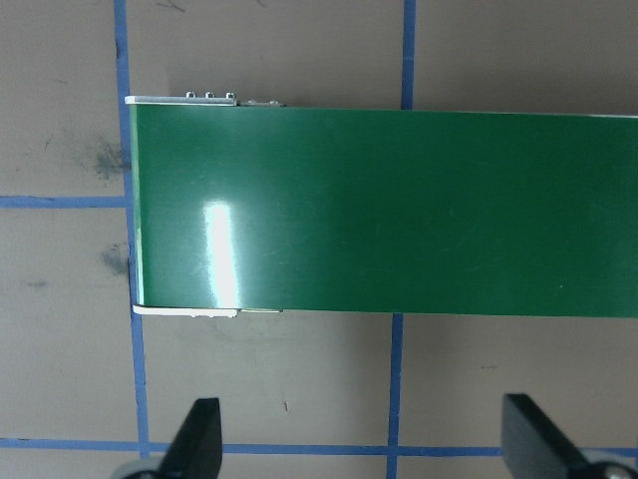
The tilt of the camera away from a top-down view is 10°.
